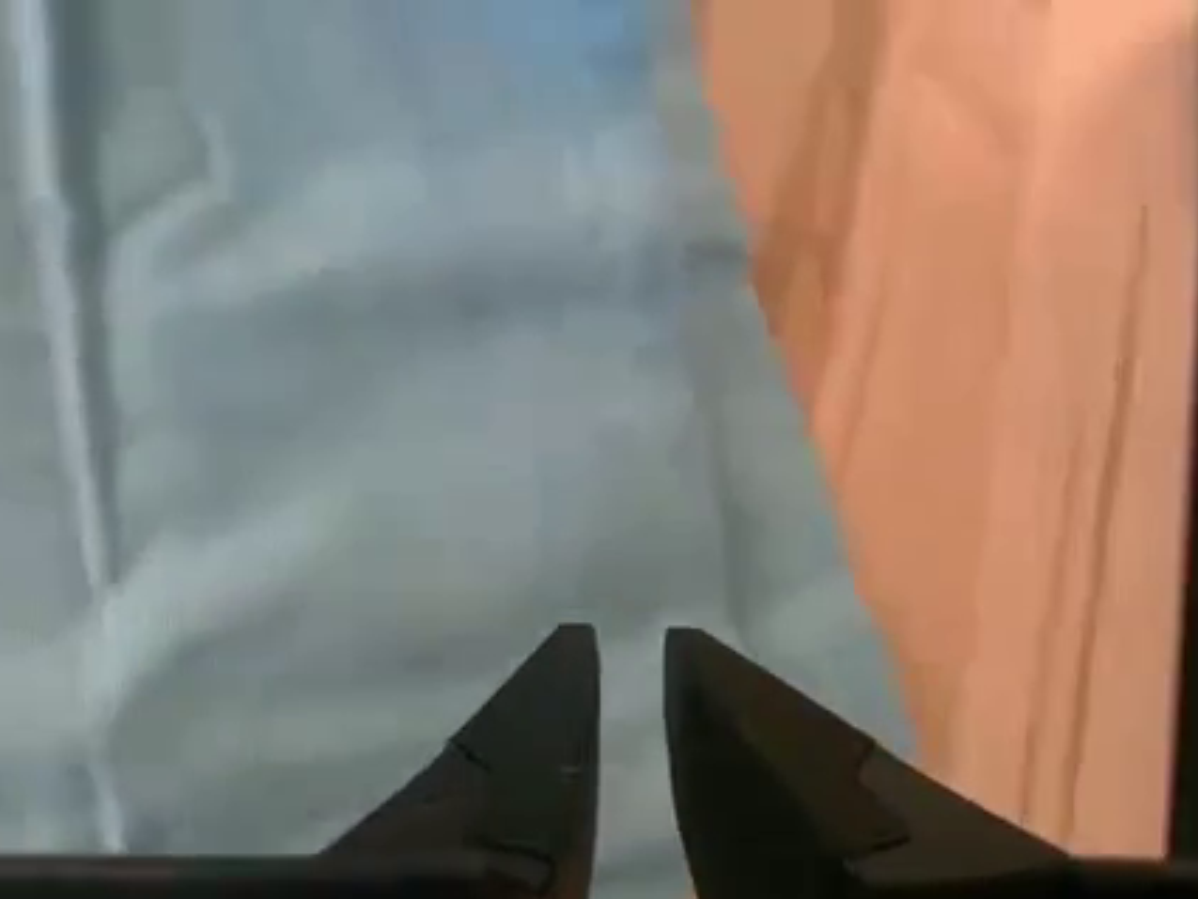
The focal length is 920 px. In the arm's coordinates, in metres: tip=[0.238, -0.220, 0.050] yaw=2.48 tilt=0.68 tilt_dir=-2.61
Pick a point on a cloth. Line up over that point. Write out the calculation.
Cloth: at (210, 379)
Spot straight below the gripper: (511, 703)
Offset right in the image ≈ -0.055 m
Offset up in the image ≈ 0.055 m
Image right, in the arm's axes = (cos(yaw), sin(yaw)) = (cos(2.48), sin(2.48)) = (-0.789, 0.614)
Image up, in the arm's axes = (-sin(yaw), cos(yaw)) = (-0.614, -0.789)
Move = offset right × image right + offset up × image up = -0.055 × (-0.789, 0.614) + 0.055 × (-0.614, -0.789) = (0.010, -0.077) m
Target = tip + move = (0.238, -0.220) + (0.010, -0.077) = (0.248, -0.297) m
Length of the move = √(0.010² + (-0.077)²) = 0.078 m
Lined up already (within 0.02 m)? 0.078 ≥ 0.02, so no
